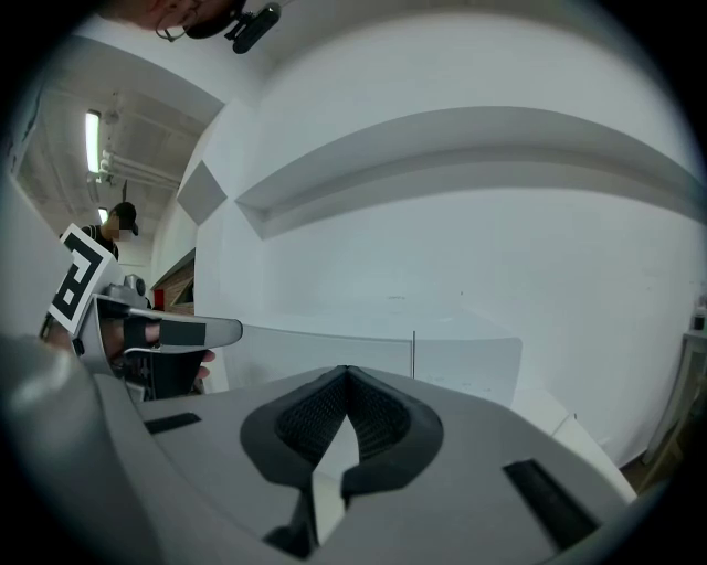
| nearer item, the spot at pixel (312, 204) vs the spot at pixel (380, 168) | The spot at pixel (380, 168) |
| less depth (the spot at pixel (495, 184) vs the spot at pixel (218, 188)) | The spot at pixel (495, 184) |
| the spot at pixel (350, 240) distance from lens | 52.6 centimeters |
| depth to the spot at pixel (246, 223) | 64.8 centimeters |
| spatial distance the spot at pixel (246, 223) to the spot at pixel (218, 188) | 20.1 centimeters |
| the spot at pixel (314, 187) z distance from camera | 59.5 centimeters |
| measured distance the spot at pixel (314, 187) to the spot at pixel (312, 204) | 7.5 centimeters |
